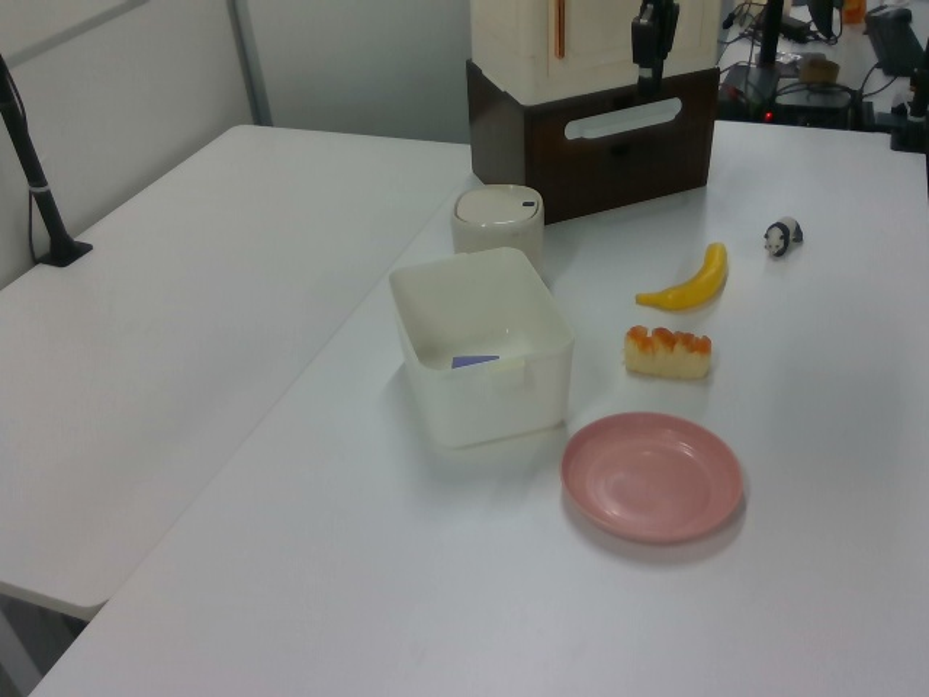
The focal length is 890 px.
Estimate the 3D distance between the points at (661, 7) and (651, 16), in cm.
2.1
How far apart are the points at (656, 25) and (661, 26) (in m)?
0.01
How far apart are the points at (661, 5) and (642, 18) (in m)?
0.03
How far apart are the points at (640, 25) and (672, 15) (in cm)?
7.3
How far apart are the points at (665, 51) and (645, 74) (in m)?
0.05
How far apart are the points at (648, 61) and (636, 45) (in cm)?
2.7
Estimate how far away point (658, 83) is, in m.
1.13
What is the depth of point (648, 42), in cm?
104.7
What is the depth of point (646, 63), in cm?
107.3
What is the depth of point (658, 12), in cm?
104.6
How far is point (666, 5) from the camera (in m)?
1.07
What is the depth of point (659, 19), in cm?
105.8
